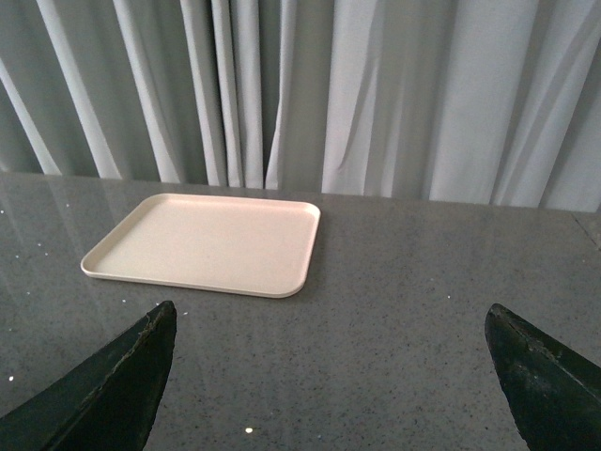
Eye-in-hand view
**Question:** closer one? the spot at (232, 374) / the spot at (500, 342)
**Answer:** Pretty sure it's the spot at (500, 342).

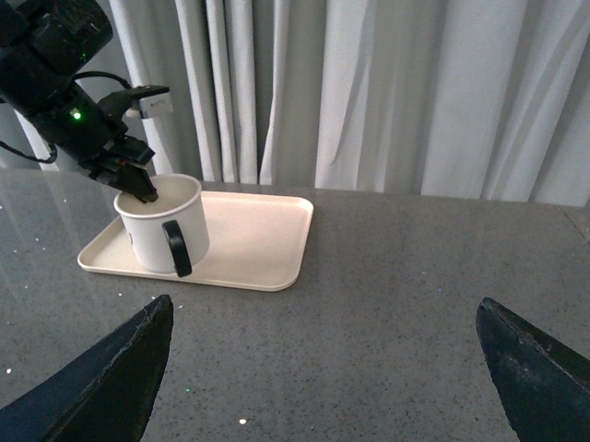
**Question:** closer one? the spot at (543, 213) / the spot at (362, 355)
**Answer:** Pretty sure it's the spot at (362, 355).

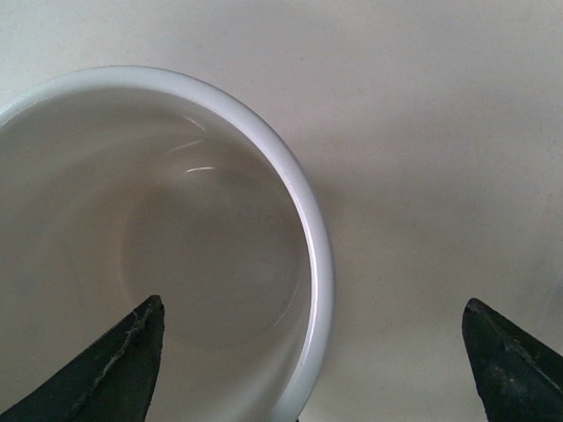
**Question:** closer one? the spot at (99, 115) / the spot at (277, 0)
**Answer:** Pretty sure it's the spot at (99, 115).

